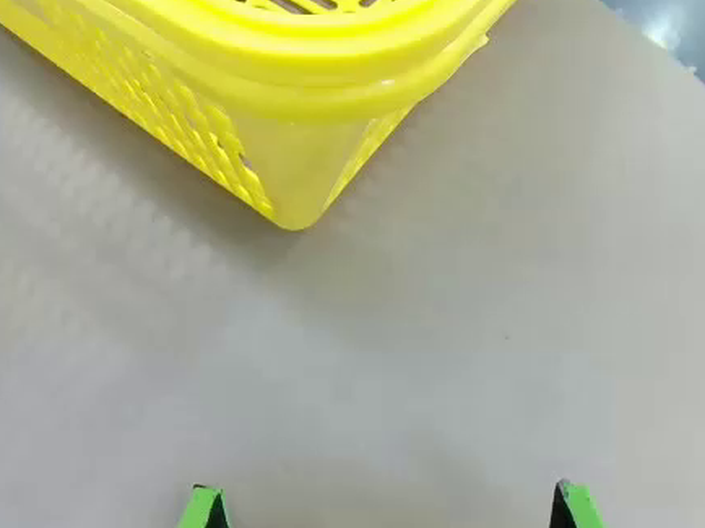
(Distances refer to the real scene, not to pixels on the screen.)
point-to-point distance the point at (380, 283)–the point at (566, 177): 11cm
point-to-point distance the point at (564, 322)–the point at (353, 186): 12cm
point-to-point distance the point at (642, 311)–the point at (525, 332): 7cm
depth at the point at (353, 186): 28cm
